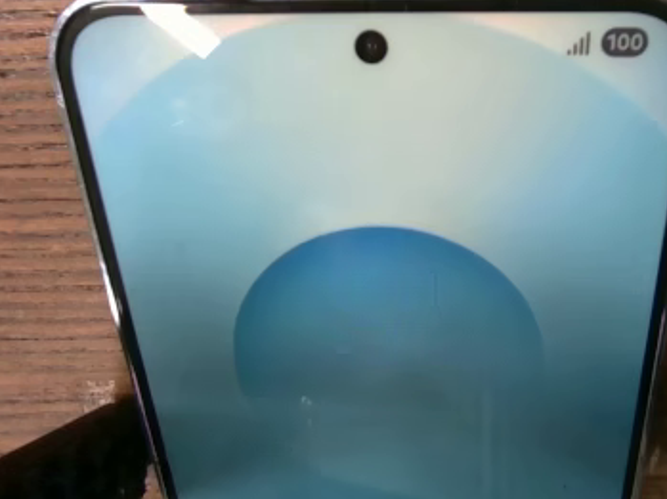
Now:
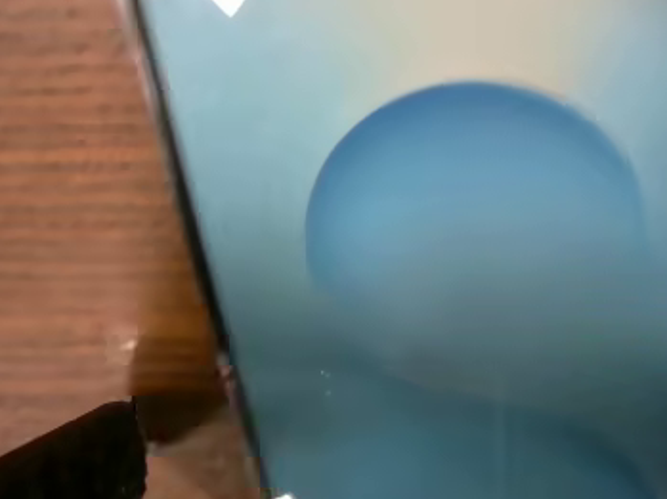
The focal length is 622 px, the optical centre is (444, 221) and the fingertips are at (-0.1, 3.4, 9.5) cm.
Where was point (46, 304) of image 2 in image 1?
[25, 364]
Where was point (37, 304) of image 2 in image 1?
[16, 364]
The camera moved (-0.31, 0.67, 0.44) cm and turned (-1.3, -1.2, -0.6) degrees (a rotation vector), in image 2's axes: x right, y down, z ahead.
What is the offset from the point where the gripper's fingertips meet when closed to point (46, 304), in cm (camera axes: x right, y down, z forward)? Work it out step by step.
Same point in image 1: (25, 364)
Lens distortion: small
Corrected for the turn = (25, 364) rotated by (1.3, 1.2, 0.6) degrees = (44, 343)
Disparity in y = 343 - 304 = 39 px
Pixels from centre = 343 - 221 = 122 px
Depth = (focal length * move down - pixels from centre * move ahead) / disparity = (622 * 0.67 - 122 * 0.44) / 39 = (416.74 - 53.68) / 39 = 363.06 / 39 = 9.3 cm
Right of the camera = (x - centre x) * depth / focal length = (46 - 444) * 9.3 / 622 = -6.0 cm
Down from the camera = (y - centre y) * depth / focal length = (304 - 221) * 9.3 / 622 = 1.2 cm
From the fingertips = (right, down, depth) - fingertips = (-6.0, 1.2, 9.3) - (-0.1, 3.4, 9.5) = (-5.9, -2.2, -0.2) cm
Is that point where the fingertips would close? no
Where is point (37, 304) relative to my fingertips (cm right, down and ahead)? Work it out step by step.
Same point in image 1: (16, 364)
Lens distortion: small
Corrected for the turn = (16, 364) rotated by (1.3, 1.2, 0.6) degrees = (36, 343)
Disparity in y = 343 - 304 = 39 px
Pixels from centre = 343 - 221 = 122 px
Depth = (focal length * move down - pixels from centre * move ahead) / disparity = (622 * 0.67 - 122 * 0.44) / 39 = (416.74 - 53.68) / 39 = 363.06 / 39 = 9.3 cm
Right of the camera = (x - centre x) * depth / focal length = (37 - 444) * 9.3 / 622 = -6.1 cm
Down from the camera = (y - centre y) * depth / focal length = (304 - 221) * 9.3 / 622 = 1.2 cm
From the fingertips = (right, down, depth) - fingertips = (-6.1, 1.2, 9.3) - (-0.1, 3.4, 9.5) = (-6.0, -2.2, -0.2) cm
Is that point where the fingertips would close? no
